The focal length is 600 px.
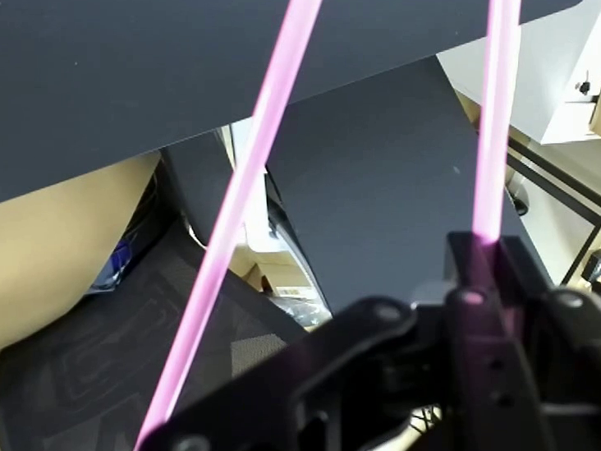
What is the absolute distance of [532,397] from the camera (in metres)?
0.09

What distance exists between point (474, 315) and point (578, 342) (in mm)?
21

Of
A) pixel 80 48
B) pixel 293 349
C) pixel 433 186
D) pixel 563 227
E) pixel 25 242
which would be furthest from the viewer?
pixel 563 227

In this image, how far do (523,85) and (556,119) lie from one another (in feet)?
0.40

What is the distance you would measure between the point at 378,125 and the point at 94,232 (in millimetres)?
498

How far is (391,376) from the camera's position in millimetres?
119

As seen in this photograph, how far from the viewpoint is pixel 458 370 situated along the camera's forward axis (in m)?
0.10

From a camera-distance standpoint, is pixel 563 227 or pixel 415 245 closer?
pixel 415 245

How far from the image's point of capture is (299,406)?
0.10m

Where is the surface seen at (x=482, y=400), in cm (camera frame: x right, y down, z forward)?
(2.7, 2.6, 8.7)

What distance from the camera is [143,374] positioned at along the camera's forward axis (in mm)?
1006

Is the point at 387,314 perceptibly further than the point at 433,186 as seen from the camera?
No

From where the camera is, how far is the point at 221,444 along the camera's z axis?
0.09 metres

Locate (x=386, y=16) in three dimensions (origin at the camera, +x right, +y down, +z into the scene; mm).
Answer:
(106, -259, 731)

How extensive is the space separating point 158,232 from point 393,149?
46.0 centimetres

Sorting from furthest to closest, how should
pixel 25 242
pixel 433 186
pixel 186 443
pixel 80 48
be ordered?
1. pixel 433 186
2. pixel 25 242
3. pixel 80 48
4. pixel 186 443

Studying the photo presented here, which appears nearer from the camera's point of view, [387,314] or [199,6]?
[387,314]

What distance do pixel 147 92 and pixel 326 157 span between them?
1.368 ft

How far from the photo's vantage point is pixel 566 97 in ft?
4.62

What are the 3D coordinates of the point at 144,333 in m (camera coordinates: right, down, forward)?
(-0.255, 0.178, 1.049)

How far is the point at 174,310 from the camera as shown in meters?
1.06

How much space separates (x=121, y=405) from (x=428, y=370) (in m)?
0.95

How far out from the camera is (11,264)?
951 mm
